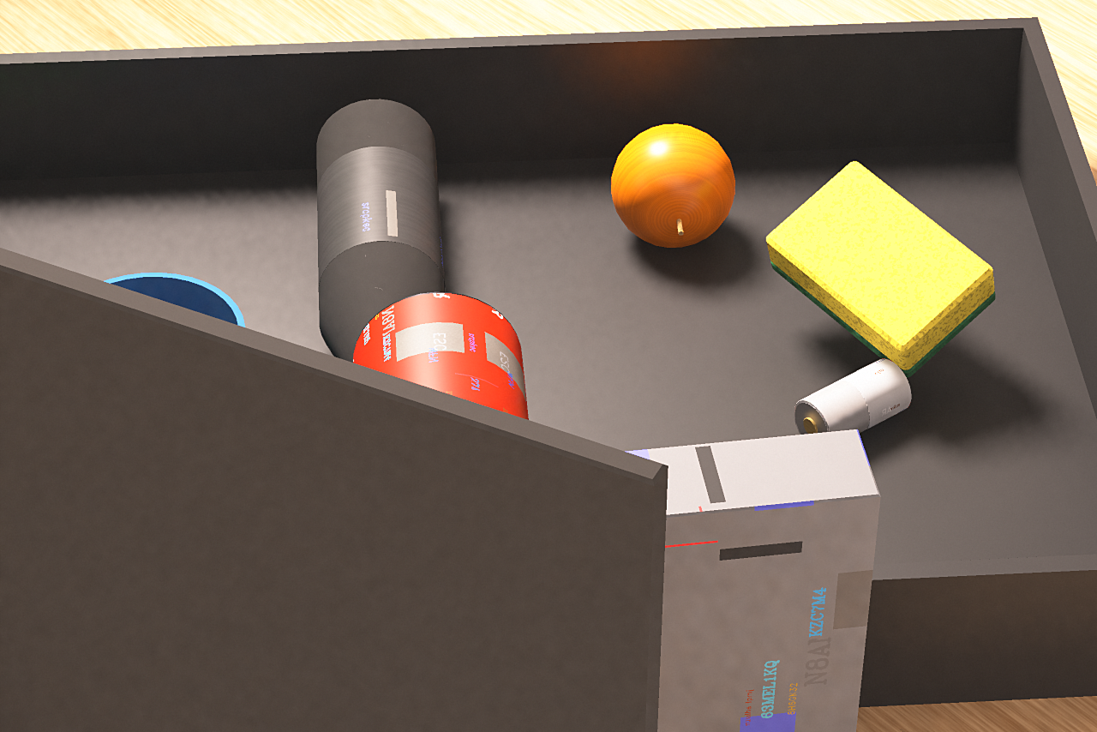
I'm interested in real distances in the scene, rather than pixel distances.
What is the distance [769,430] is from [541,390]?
110mm

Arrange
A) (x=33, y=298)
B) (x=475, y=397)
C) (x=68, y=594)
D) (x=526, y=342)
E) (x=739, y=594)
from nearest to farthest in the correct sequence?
(x=33, y=298) → (x=68, y=594) → (x=739, y=594) → (x=475, y=397) → (x=526, y=342)

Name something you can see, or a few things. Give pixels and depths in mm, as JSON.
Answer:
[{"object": "sponge", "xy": [881, 268], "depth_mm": 1372}]

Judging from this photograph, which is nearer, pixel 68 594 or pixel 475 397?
pixel 68 594

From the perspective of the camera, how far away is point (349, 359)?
1.352m

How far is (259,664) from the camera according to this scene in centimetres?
80.8

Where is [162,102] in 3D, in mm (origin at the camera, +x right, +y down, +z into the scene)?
(-195, -133, 1491)

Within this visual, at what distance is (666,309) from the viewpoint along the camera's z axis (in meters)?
1.438

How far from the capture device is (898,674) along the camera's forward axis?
48.45 inches

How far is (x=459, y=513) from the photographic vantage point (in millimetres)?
733

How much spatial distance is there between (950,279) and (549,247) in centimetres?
21.8

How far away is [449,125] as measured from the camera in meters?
1.513

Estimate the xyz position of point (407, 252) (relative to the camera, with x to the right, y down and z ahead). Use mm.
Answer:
(-66, -53, 1380)

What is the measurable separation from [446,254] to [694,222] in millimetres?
126

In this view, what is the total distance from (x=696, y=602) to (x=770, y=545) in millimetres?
38

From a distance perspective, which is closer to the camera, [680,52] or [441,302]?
[441,302]

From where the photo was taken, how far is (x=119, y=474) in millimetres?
785

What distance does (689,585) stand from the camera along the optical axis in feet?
3.663
